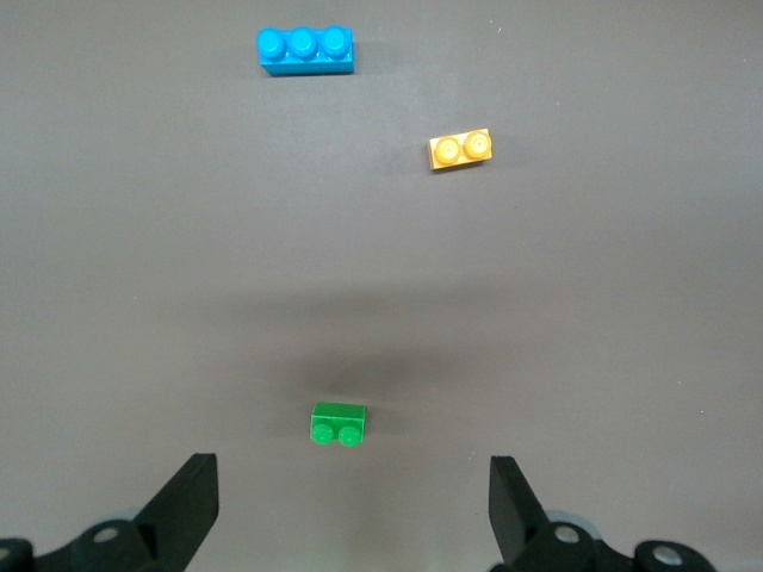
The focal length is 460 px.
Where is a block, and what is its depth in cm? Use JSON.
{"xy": [303, 50], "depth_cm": 45.4}
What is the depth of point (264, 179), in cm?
51.9
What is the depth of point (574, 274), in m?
0.55
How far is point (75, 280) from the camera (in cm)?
53.8
